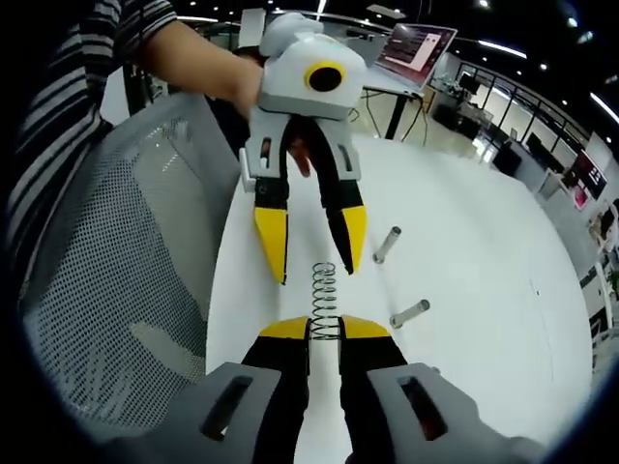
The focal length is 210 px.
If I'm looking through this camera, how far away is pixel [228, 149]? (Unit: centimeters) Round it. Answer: 31 centimeters
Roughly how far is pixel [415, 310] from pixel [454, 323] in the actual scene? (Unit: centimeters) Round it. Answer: 10 centimeters
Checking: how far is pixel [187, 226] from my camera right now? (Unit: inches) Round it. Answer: 9 inches
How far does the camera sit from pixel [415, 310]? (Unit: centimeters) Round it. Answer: 16 centimeters
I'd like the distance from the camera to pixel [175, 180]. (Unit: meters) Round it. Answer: 0.21 meters
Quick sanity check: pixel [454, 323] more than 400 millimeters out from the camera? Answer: nope
